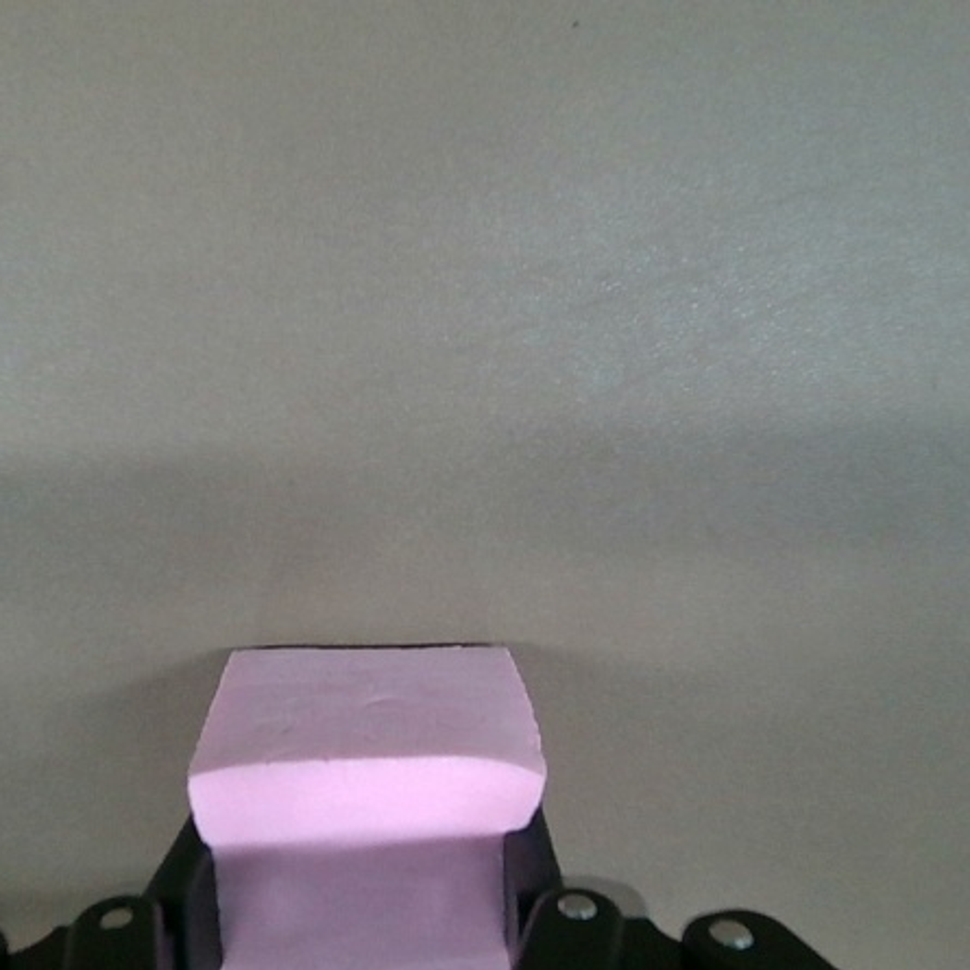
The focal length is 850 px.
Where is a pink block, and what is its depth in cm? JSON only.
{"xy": [362, 779], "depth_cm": 12.9}
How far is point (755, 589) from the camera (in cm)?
20.2
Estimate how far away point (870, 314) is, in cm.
19.5
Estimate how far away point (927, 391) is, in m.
0.199
